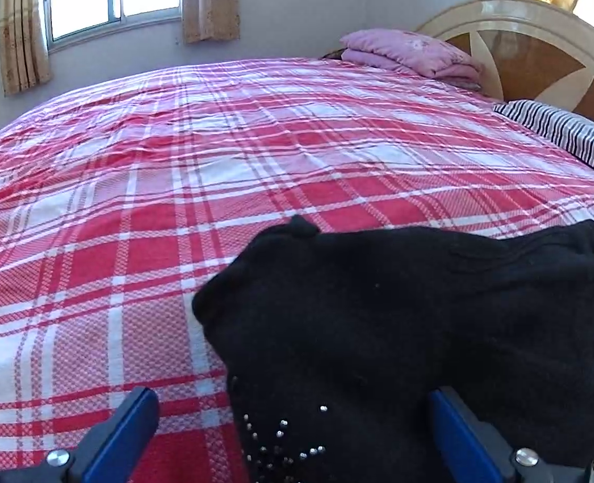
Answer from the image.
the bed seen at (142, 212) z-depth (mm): 215
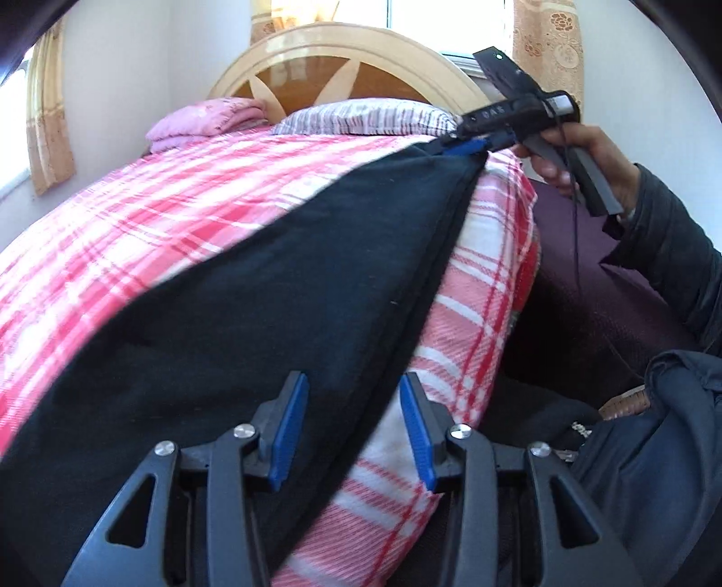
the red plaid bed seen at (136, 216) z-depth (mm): 306
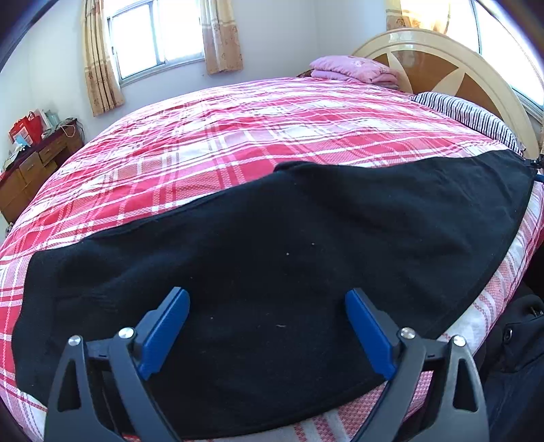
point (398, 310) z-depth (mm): 101
